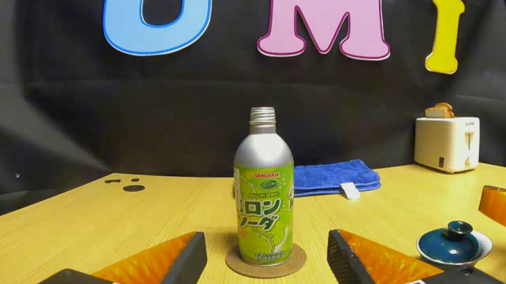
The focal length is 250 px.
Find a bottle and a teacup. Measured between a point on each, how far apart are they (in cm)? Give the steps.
Bottle: pixel (264, 193), depth ≈ 24.5 cm
Teacup: pixel (453, 246), depth ≈ 15.6 cm
Offset in the image plane ≈ 18.3 cm
Depth offset = 24.5 - 15.6 = 8.9 cm
Total distance = √(offset in the image plane² + depth offset²) = √(18.3² + 8.9²) = 20.3 cm
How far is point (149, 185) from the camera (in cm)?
60.6
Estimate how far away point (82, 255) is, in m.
0.226
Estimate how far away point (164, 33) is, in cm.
55.5
